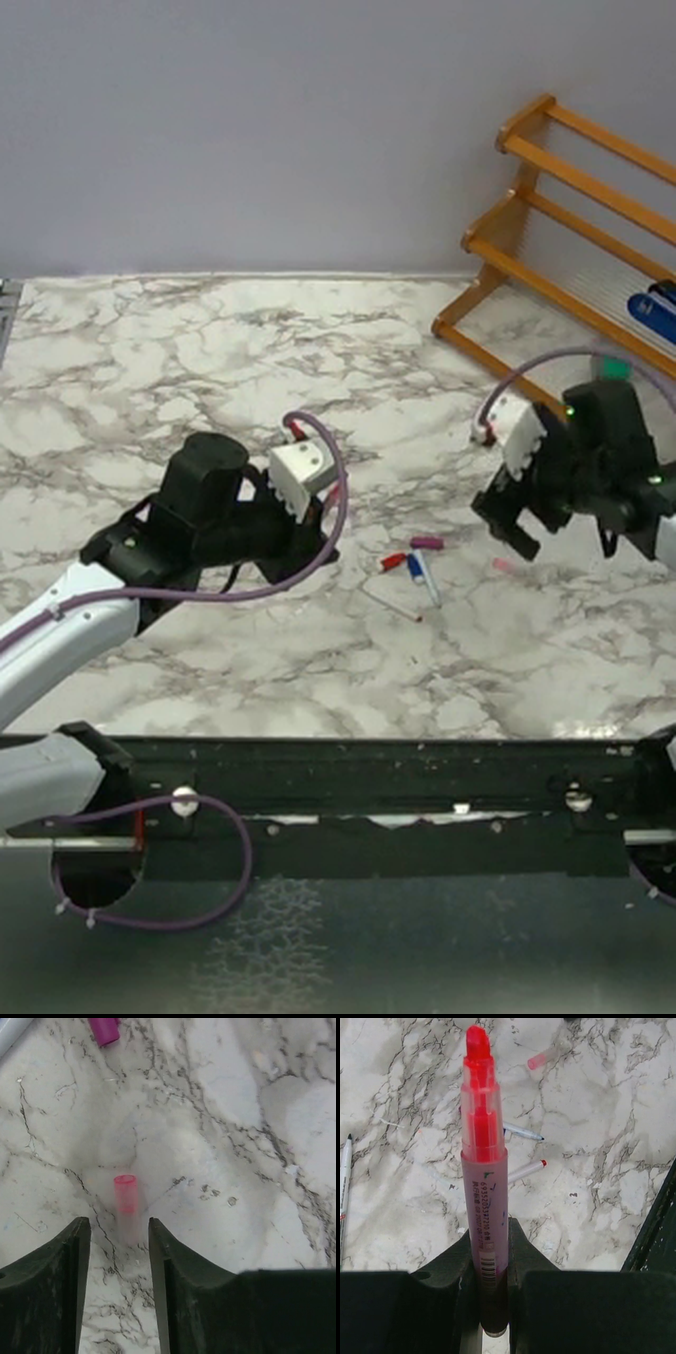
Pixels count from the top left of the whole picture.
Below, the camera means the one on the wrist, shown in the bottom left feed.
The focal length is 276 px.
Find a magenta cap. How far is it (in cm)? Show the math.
Location: (104, 1028)
Endpoints: (93, 1032), (118, 1032)
Size in the image = 118 - 93 = 25 px
Physical size ≈ 1.1 cm
Distance = focal length × physical size / size in the image = 276 × 1.1 / 25 = 12.1 cm
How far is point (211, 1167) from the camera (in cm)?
15.3
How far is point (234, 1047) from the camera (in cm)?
13.1
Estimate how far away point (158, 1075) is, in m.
0.135
